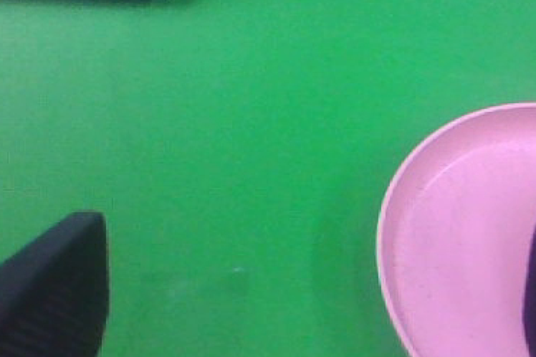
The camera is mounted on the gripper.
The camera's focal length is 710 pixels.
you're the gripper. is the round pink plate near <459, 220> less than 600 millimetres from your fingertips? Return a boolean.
True
